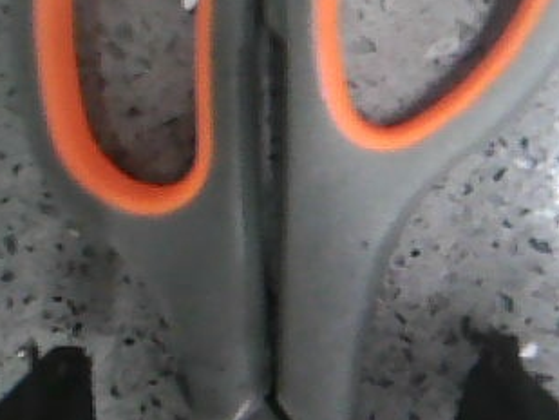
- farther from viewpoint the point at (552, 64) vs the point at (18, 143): The point at (18, 143).
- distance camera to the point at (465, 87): 11.9 cm.
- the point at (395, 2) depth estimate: 12.8 cm.
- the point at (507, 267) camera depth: 13.2 cm.
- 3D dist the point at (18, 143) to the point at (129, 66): 2.1 cm.
